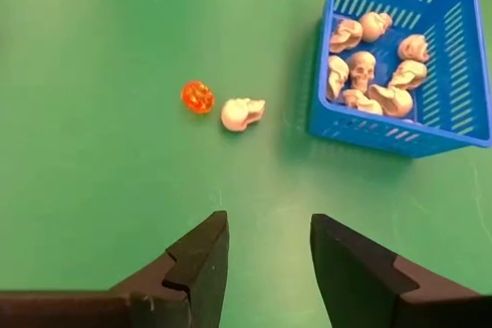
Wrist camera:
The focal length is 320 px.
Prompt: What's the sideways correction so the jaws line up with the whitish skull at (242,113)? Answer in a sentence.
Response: Measured sideways from the fingers, the position of the whitish skull at (242,113) is 9 mm left.

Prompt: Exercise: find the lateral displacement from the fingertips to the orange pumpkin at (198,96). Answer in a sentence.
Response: With respect to the gripper tips, the lateral displacement of the orange pumpkin at (198,96) is 40 mm left.

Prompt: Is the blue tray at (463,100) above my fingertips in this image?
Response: Yes.

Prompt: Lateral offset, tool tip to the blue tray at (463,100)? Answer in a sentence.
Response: The lateral move that lines the hand up with the blue tray at (463,100) is 146 mm right.

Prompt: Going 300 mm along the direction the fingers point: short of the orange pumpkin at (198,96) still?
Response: no

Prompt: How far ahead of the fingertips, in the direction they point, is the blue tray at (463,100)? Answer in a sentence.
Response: In the pointing direction, the distance still to close between the jaws and the blue tray at (463,100) is 132 mm.

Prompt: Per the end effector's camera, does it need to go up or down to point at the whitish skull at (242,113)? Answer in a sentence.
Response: In my own camera frame, to point at the whitish skull at (242,113) I have to go up.

